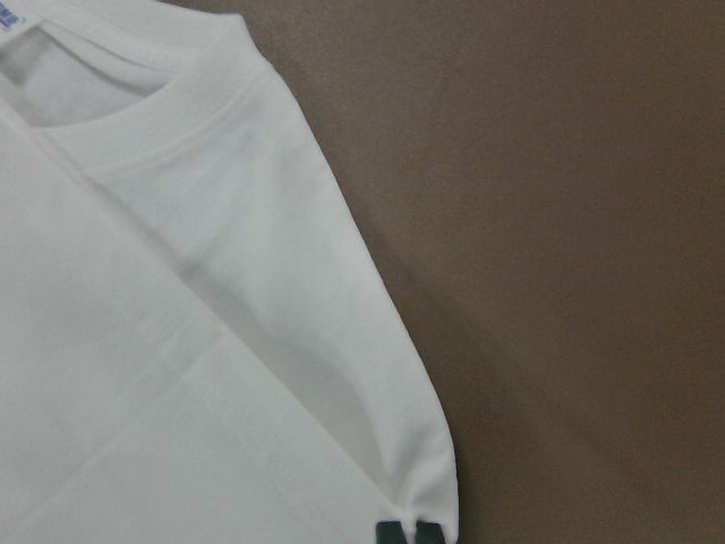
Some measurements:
Work out how far pixel 229,223 is from the camera's viewpoint. I need it in inches. Number only.

8

Is pixel 531,523 at less than 20 inches from the camera? (Y/N)

Y

Please give distance of pixel 332,494 from pixel 250,207. I need it in inches. Number only.

4

